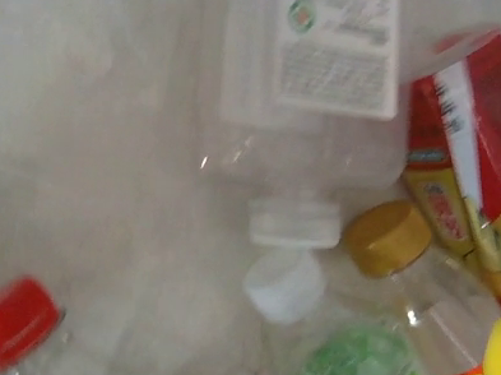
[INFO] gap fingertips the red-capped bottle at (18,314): 9.9 cm
